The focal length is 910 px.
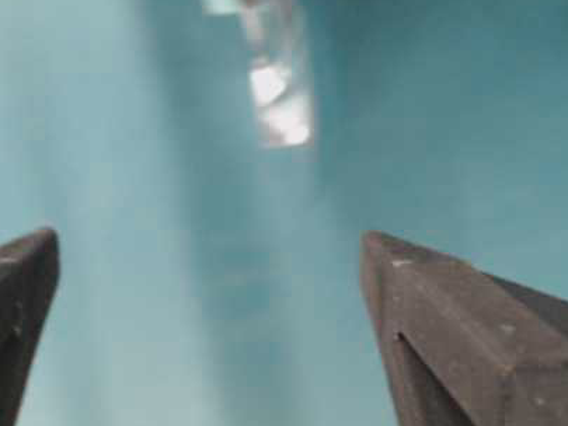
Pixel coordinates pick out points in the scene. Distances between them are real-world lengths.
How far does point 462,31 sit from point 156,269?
0.154 metres

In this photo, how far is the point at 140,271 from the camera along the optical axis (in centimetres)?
36.9

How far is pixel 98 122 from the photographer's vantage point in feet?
1.192

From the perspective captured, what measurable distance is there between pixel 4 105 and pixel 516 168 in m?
0.206

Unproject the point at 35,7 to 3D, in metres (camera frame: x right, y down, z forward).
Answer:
(-0.099, -0.082, 0.359)

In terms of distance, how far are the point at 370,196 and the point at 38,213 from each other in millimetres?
135

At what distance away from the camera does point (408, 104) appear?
364 mm

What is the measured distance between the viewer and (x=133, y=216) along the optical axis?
36.7 centimetres

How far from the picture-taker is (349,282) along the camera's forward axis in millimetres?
371

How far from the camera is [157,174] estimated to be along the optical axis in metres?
0.366

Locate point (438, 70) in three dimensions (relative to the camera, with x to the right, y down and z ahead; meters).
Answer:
(0.060, -0.056, 0.363)

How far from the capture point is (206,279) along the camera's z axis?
370 millimetres

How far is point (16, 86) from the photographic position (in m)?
0.362

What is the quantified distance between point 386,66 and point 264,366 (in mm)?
130

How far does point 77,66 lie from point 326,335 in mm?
148

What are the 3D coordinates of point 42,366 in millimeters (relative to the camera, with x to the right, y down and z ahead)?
(-100, 64, 371)

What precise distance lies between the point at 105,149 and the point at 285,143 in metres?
0.072

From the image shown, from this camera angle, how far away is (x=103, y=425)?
1.227ft
